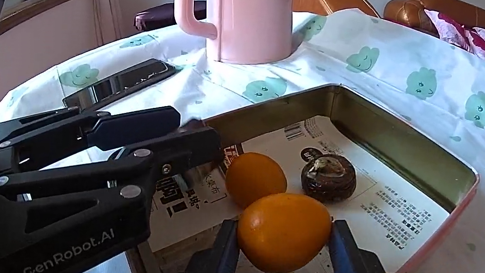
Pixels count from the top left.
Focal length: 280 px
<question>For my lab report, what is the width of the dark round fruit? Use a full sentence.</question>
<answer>The width of the dark round fruit is 0.037 m.</answer>
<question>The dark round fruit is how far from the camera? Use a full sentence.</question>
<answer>Measured from the camera, the dark round fruit is 0.180 m away.</answer>
